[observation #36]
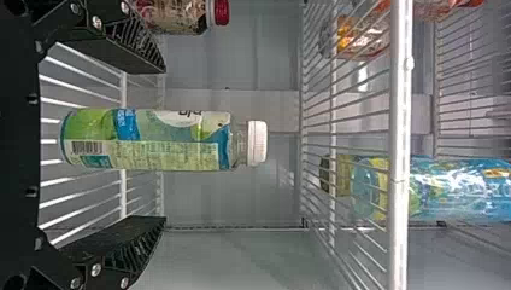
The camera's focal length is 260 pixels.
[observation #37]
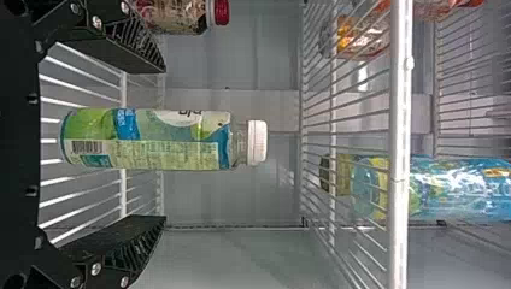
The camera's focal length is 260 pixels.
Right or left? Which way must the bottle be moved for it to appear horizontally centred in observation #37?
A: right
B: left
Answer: A
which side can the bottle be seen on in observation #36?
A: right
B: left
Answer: B
